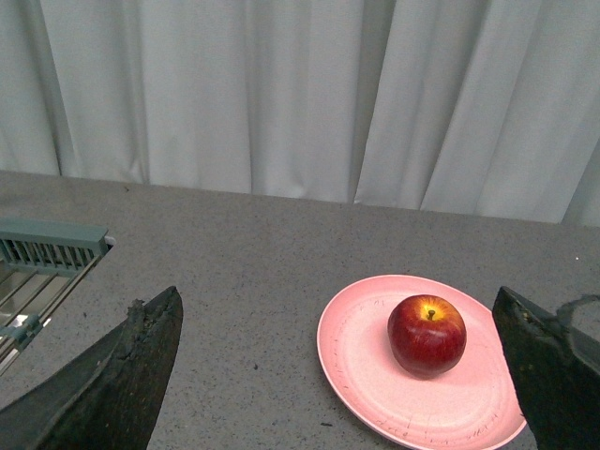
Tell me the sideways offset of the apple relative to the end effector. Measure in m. Roughly 0.115 m to the right for the apple.
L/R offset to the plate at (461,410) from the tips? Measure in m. 0.152 m to the right, more or less.
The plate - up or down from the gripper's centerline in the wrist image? It has to go down to point at the plate.
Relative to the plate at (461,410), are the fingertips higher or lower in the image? In the image, the fingertips appear higher than the plate at (461,410).
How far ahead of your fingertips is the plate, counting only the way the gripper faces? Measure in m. Roughly 0.152 m ahead of the tips.
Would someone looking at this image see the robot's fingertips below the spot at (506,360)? No.
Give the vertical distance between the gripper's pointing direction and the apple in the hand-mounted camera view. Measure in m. Roughly 0.200 m down.
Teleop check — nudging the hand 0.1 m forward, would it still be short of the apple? Yes.
